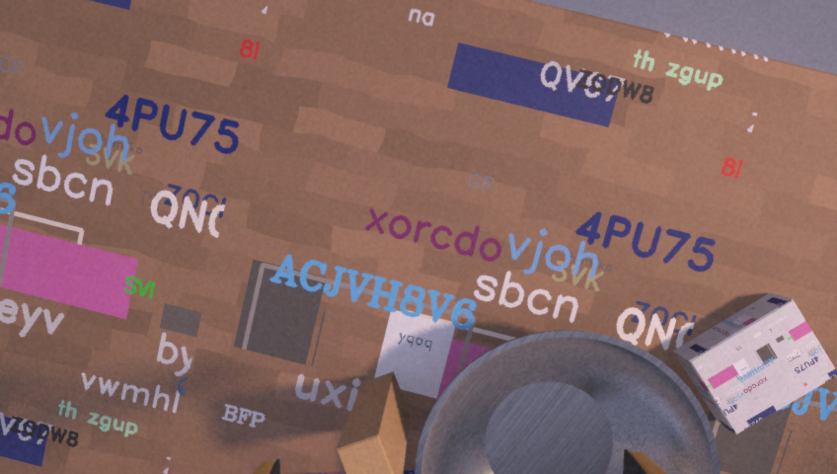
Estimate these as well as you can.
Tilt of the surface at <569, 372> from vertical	59°
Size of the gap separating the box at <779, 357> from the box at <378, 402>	164 mm
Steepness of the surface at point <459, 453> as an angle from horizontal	35°
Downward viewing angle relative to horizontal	85°
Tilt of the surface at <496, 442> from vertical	90°
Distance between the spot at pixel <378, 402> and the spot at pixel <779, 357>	224 mm
